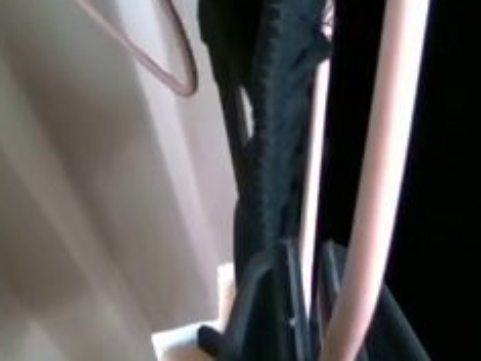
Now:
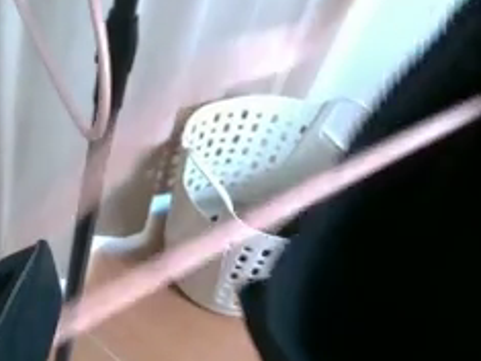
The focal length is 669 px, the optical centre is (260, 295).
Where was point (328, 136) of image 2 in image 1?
out of view
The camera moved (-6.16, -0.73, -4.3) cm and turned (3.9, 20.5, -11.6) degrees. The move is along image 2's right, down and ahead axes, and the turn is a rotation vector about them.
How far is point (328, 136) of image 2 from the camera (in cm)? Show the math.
In image 1: out of view, so can't triangulate
Depth by eye ≈ 144.9 cm
